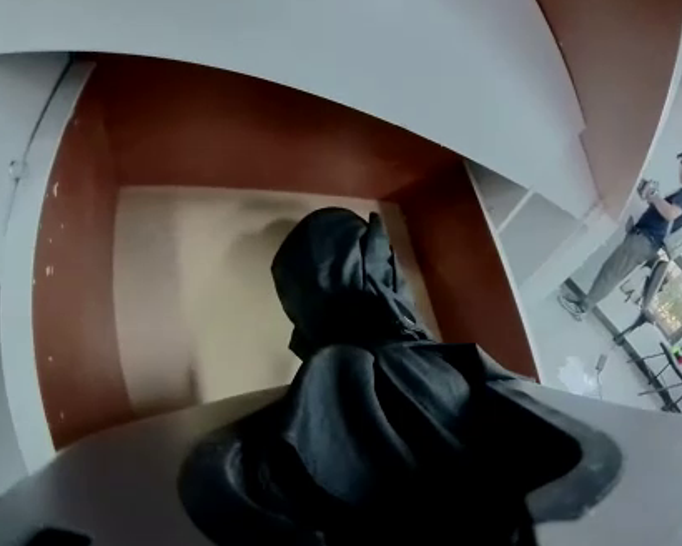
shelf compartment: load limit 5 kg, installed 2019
[request] At what distance from the camera does the spot at (x=187, y=305) appear?
[reply] About 0.160 m
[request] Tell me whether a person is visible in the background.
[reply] Yes, on the right
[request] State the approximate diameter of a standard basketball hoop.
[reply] A standard basketball hoop is about 46 centimetres (18 inches) in diameter.
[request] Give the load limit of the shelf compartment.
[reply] 5 kg
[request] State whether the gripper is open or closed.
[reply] I can't tell whether the gripper is open or closed, because its fingers can't be clearly made out.
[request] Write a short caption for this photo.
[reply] Black fabric-like object before a reddish-brown compartment
